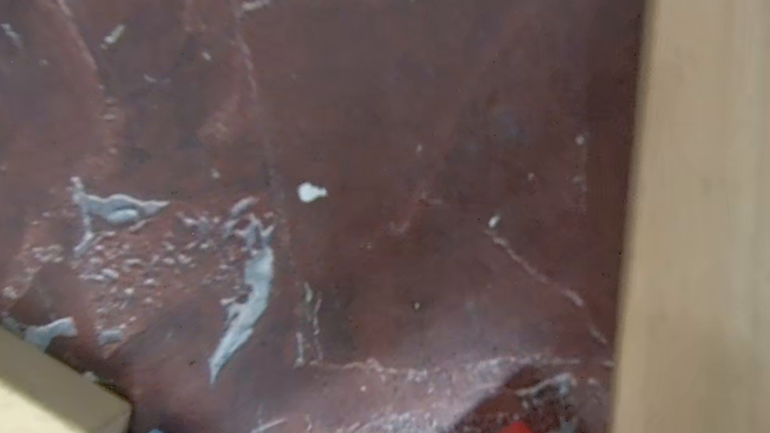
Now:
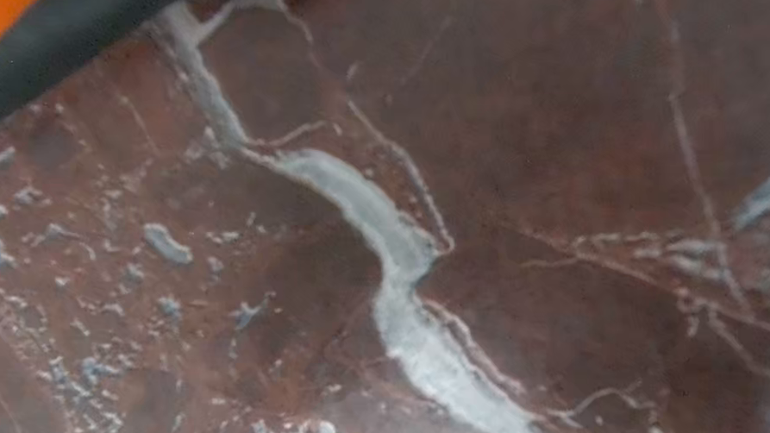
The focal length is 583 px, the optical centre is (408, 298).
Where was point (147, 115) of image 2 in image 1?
out of view
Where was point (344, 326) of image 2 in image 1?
out of view
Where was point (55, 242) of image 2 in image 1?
out of view
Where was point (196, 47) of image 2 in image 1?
out of view
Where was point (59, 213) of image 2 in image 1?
out of view
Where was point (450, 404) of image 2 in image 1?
out of view
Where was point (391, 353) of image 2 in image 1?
out of view
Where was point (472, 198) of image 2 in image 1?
out of view
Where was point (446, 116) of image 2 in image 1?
out of view
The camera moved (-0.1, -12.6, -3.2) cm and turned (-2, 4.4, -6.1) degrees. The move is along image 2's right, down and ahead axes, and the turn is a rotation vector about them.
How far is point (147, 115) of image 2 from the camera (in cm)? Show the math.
Match in image 1: out of view, so can't triangulate
Depth ≈ 10.1 cm
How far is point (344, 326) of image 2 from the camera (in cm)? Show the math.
Match in image 1: out of view, so can't triangulate
Depth ≈ 10.3 cm
